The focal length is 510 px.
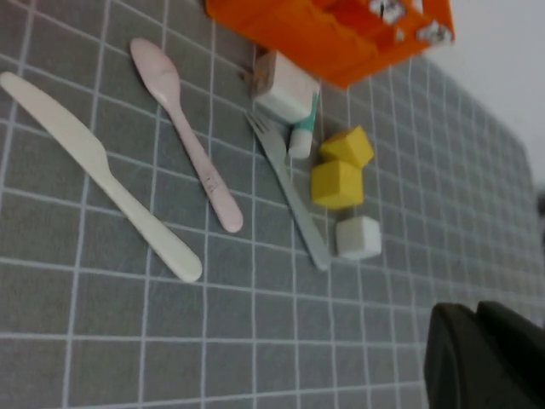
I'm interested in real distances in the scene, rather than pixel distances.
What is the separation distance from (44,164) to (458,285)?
1.785 feet

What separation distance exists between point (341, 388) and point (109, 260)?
0.818 feet

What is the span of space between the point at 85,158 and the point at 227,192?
0.115 m

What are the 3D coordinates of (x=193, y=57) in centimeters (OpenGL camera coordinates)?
(-6.2, 12.6, -42.0)

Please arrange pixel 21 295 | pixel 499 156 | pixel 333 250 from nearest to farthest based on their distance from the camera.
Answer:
pixel 21 295
pixel 333 250
pixel 499 156

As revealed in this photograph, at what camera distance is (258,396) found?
1.290 feet

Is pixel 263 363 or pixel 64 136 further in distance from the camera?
pixel 263 363

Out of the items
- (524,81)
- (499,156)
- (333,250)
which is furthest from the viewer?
(499,156)

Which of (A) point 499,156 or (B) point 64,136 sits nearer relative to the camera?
(B) point 64,136

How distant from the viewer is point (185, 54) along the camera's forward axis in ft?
1.359

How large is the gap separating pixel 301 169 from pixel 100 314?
0.798ft

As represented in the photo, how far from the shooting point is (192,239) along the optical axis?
1.249ft

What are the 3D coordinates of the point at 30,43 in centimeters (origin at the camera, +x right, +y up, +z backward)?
(-14.8, 10.4, -32.1)

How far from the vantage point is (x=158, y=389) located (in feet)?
1.100

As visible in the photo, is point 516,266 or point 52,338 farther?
point 516,266

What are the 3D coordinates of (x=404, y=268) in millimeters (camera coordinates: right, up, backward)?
(153, -65, -589)

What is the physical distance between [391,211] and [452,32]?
0.671 feet

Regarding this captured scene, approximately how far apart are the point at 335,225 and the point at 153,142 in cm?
21.4

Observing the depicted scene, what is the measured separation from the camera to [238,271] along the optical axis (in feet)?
1.332

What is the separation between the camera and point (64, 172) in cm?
31.9

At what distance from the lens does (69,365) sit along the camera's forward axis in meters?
0.298

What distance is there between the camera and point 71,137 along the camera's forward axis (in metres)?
0.325

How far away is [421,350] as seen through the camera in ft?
1.885
